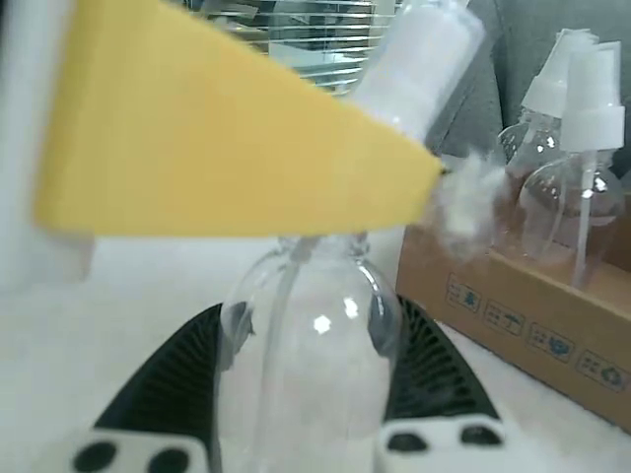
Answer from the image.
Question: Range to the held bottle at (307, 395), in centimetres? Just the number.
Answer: 11

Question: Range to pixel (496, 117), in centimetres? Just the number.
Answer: 42

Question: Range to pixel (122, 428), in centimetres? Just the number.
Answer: 8

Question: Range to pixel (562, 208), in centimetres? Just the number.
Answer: 19

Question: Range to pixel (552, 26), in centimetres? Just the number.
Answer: 36

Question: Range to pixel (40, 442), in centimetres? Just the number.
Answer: 17

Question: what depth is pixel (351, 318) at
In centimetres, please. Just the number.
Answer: 11

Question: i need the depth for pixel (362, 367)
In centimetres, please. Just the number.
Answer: 11

